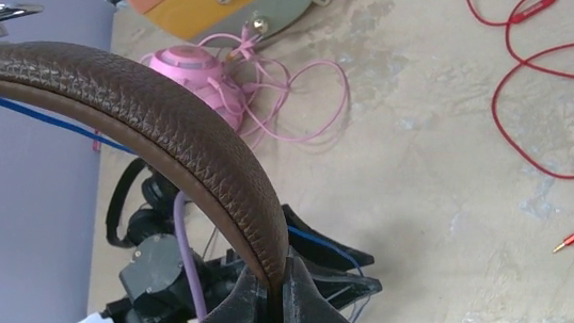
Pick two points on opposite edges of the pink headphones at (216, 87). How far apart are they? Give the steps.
Physical size ≈ 13.7 cm
Opposite edges: (164, 49), (246, 109)
Size in pixels = √((246 − 164)² + (109 − 49)²) = 102 px
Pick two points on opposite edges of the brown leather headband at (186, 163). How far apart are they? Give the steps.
Physical size ≈ 7.8 cm
Opposite edges: (6, 45), (286, 229)
Size in pixels = √((286 − 6)² + (229 − 45)²) = 335 px
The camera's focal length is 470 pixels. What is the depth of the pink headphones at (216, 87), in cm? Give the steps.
Depth = focal length × physical size / size in pixels = 470 × 13.7 / 102 = 63.1 cm
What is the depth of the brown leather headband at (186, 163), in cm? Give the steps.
Depth = focal length × physical size / size in pixels = 470 × 7.8 / 335 = 10.9 cm
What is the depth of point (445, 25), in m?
0.541
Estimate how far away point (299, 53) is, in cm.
65.9
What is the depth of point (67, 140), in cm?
90.7
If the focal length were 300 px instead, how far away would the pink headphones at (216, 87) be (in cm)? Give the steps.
Depth = focal length × physical size / size in pixels = 300 × 13.7 / 102 = 40.3 cm
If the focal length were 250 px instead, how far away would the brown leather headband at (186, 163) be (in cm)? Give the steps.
Depth = focal length × physical size / size in pixels = 250 × 7.8 / 335 = 5.8 cm
